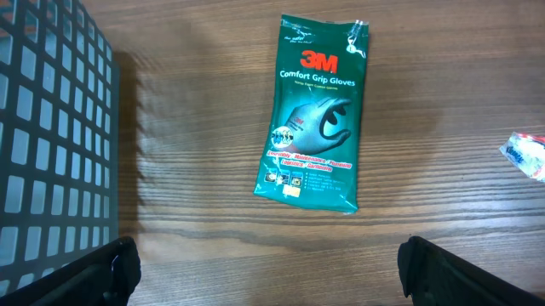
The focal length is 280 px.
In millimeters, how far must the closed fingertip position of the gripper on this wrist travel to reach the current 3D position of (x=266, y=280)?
292

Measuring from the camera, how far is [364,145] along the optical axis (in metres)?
0.400

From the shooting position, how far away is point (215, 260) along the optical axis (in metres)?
0.363

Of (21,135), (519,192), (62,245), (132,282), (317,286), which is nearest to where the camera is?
(132,282)

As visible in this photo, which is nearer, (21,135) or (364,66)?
(21,135)

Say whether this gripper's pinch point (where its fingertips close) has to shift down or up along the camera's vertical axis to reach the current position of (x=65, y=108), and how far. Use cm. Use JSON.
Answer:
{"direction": "up", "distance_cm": 7.8}

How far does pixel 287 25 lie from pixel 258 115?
0.154 m

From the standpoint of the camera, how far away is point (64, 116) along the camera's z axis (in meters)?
0.263

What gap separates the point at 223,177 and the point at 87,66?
210mm

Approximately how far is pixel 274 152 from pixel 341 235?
0.467 ft

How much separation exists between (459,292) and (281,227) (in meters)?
0.312

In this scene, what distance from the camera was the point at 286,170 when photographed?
373 mm

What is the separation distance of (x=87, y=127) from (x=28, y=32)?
0.341 ft

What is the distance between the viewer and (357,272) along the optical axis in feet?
1.175

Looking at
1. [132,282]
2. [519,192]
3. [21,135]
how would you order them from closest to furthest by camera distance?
1. [132,282]
2. [21,135]
3. [519,192]

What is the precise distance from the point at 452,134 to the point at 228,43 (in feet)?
1.214

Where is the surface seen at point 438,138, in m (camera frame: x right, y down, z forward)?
(0.242, -0.022, 0.402)

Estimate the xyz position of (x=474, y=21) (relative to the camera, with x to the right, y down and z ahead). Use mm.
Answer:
(334, -219, 452)

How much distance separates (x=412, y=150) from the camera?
15.66 inches

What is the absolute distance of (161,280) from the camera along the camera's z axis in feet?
1.173

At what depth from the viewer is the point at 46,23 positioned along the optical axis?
9.89 inches

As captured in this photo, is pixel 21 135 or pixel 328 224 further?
pixel 328 224

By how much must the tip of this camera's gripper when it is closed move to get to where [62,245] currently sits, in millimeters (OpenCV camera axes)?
(-187, 48, 149)

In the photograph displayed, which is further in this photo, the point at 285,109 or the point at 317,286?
the point at 285,109

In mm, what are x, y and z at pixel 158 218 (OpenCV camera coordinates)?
(-156, 89, 376)

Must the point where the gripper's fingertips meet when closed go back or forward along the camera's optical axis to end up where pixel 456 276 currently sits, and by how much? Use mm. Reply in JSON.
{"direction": "back", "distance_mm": 26}

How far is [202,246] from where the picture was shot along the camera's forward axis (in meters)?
0.367
